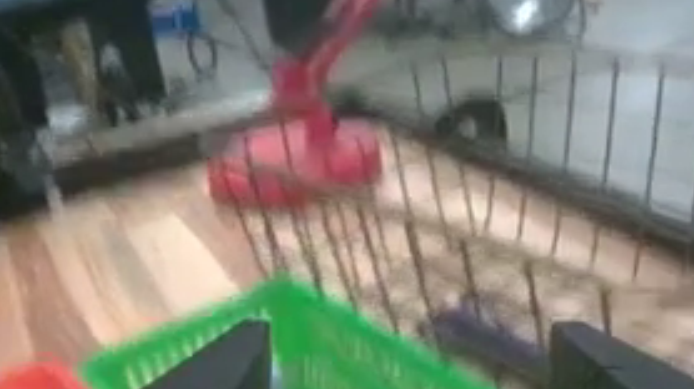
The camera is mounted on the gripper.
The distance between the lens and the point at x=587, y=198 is 0.553 m.
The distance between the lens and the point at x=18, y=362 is 0.472 m.
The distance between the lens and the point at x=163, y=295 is 0.527 m.
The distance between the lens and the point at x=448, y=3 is 4.942 m.
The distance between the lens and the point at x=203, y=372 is 0.086 m.
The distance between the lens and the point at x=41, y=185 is 0.690 m.
